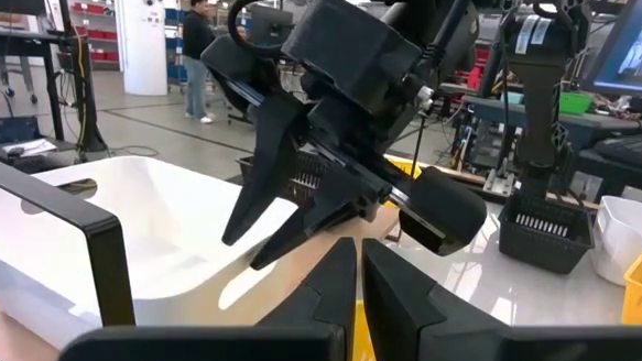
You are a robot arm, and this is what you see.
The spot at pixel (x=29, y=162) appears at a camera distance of 2.175 metres.
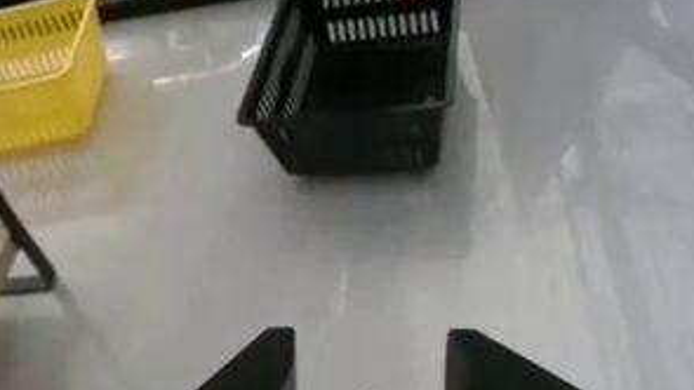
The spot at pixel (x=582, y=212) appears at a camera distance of 0.379 metres.
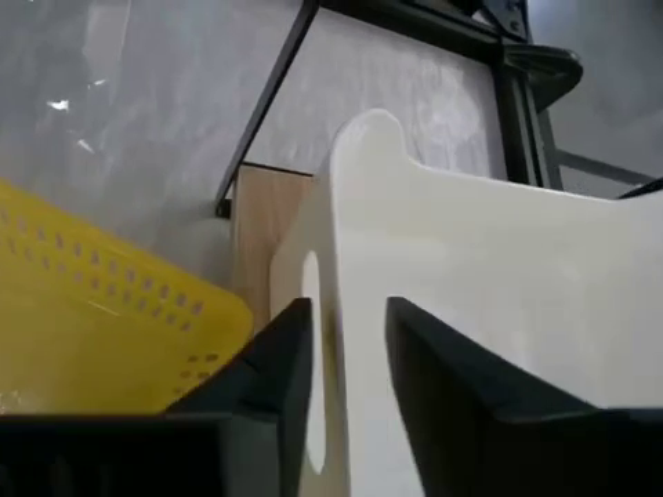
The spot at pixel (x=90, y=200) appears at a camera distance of 0.214 metres.
